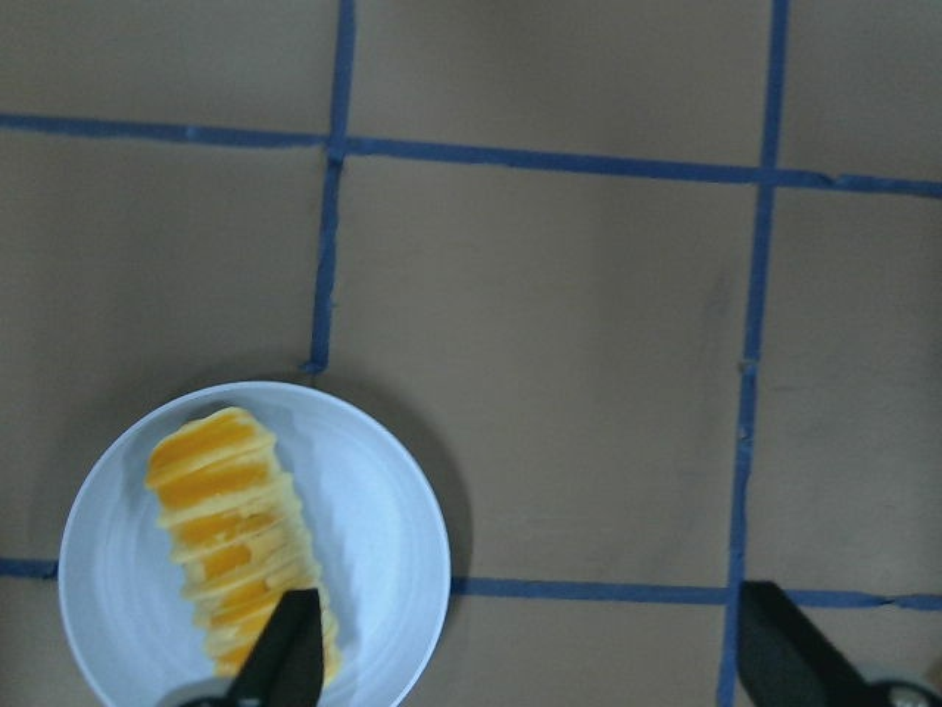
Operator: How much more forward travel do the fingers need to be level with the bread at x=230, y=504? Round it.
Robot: 7 in
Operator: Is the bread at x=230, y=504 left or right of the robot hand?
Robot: Left
